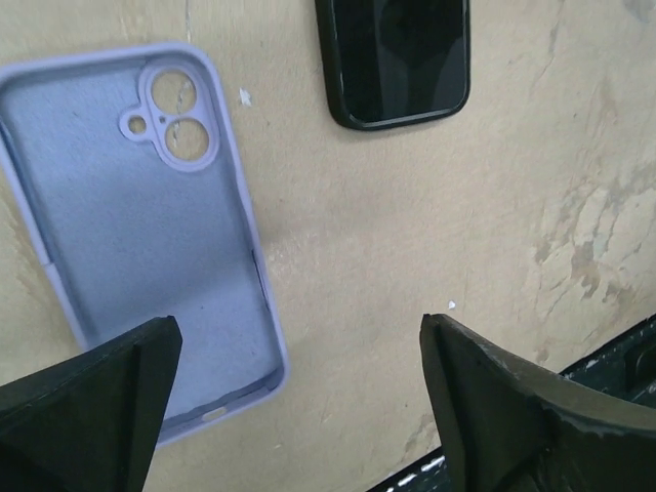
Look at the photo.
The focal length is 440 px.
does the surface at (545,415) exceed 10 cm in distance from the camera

No.

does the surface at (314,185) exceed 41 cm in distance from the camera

No.

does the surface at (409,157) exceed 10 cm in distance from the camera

Yes.

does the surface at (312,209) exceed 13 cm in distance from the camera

Yes.

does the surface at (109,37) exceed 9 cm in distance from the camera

Yes.

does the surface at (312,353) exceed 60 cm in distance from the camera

No.

